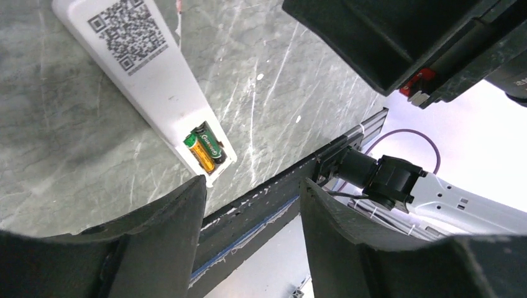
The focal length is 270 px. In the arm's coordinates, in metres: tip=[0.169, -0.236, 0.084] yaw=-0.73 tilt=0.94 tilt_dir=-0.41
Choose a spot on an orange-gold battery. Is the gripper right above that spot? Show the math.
Orange-gold battery: pixel (196, 148)
Where the gripper would land: (187, 145)
Offset right in the image ≈ 0.007 m
Offset up in the image ≈ -0.006 m
Image right, in the arm's axes = (cos(yaw), sin(yaw)) = (cos(-0.73), sin(-0.73)) = (0.745, -0.667)
Image up, in the arm's axes = (-sin(yaw), cos(yaw)) = (0.667, 0.745)
Move = offset right × image right + offset up × image up = 0.007 × (0.745, -0.667) + (-0.006) × (0.667, 0.745) = (0.001, -0.009) m
Target = tip + move = (0.169, -0.236) + (0.001, -0.009) = (0.170, -0.245) m
Distance to move = √(0.001² + (-0.009)²) = 0.009 m
Lined up (within 0.02 m)? 0.009 < 0.02, so yes
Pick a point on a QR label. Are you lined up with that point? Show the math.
QR label: pixel (125, 26)
Where the gripper would land: (187, 145)
Offset right in the image ≈ -0.021 m
Offset up in the image ≈ 0.078 m
Image right, in the arm's axes = (cos(yaw), sin(yaw)) = (cos(-0.73), sin(-0.73)) = (0.745, -0.667)
Image up, in the arm's axes = (-sin(yaw), cos(yaw)) = (0.667, 0.745)
Move = offset right × image right + offset up × image up = -0.021 × (0.745, -0.667) + 0.078 × (0.667, 0.745) = (0.036, 0.072) m
Target = tip + move = (0.169, -0.236) + (0.036, 0.072) = (0.205, -0.164) m
Distance to move = √(0.036² + 0.072²) = 0.080 m
Lined up (within 0.02 m)? 0.080 ≥ 0.02, so no
